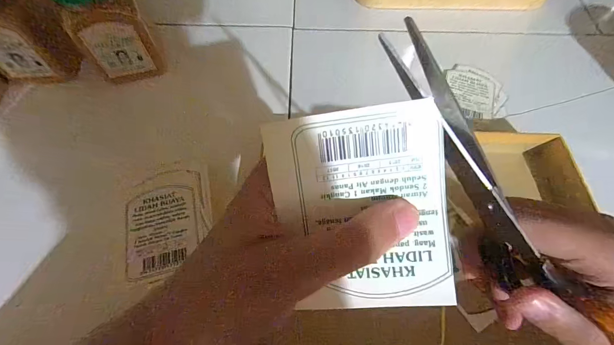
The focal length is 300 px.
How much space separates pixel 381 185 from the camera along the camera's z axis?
11.4cm

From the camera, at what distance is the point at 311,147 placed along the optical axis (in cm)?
10.9

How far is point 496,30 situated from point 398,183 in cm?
47.6

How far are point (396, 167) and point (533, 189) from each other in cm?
24.8

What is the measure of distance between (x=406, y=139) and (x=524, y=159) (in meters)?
0.253

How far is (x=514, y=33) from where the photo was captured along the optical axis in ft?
1.419

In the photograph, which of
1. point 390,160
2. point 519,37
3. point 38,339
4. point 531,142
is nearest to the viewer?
point 390,160

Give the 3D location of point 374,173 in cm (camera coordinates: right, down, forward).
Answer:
(2.6, 0.0, 11.2)

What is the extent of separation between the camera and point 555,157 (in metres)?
0.269

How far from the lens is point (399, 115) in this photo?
10.7cm

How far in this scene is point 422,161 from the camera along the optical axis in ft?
0.363

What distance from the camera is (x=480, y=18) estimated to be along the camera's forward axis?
46.8 cm

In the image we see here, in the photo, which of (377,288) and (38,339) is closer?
(377,288)

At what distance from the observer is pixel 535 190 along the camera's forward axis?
0.911 ft

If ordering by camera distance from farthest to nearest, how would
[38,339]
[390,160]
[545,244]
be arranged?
[38,339] > [545,244] > [390,160]

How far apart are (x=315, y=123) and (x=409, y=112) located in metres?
0.034

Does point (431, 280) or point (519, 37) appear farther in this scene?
point (519, 37)

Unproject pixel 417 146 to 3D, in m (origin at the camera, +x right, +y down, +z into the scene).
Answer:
(0.041, -0.010, 0.110)

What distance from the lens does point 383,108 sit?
105 mm

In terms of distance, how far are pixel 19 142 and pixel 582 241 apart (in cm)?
47.4

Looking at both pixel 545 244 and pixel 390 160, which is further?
pixel 545 244

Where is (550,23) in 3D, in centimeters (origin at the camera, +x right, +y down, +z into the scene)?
(32.9, -20.2, 40.0)
